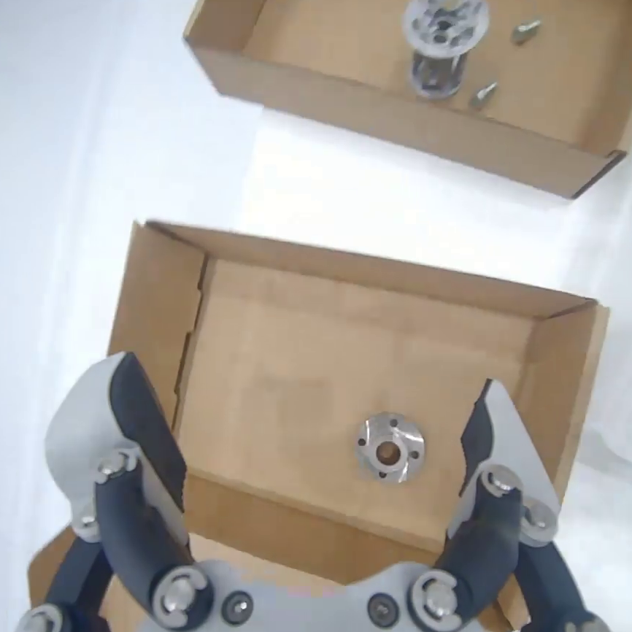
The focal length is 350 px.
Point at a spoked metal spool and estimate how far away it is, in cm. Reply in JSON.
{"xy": [440, 22], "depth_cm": 21.4}
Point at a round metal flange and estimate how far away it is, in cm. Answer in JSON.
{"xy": [392, 449], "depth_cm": 27.9}
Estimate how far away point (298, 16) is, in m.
0.287
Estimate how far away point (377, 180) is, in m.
0.281
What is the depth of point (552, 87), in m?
0.249
